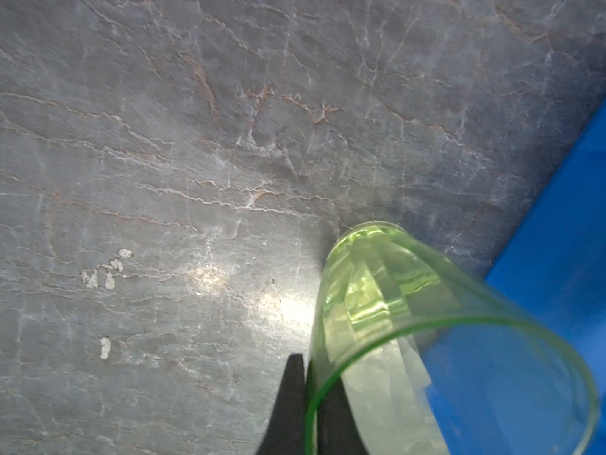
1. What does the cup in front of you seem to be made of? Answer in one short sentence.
It seems to be made of clear, tinted plastic.
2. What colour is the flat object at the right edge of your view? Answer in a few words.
Bright blue
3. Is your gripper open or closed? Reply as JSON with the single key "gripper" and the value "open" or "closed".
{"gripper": "closed"}
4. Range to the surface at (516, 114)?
Roughly 13.7 cm
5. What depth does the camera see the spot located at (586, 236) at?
Roughly 11.5 cm
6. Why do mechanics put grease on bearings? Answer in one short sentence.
Grease reduces friction and wear between the moving parts.
